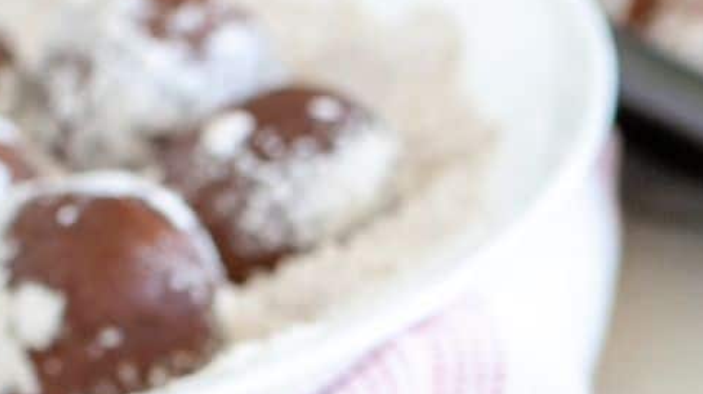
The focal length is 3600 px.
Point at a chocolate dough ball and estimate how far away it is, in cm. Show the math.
Location: (142, 67)
Opposite edges: (36, 113), (255, 19)
Size in the image = sqrt((255 - 36)^2 + (113 - 19)^2) = 238 px
True size: about 3.5 cm
Depth = focal length * true size / size in the image = 3600 * 3.5 / 238 = 52.9 cm
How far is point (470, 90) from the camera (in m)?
0.537
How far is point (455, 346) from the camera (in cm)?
48.6
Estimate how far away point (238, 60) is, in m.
0.533
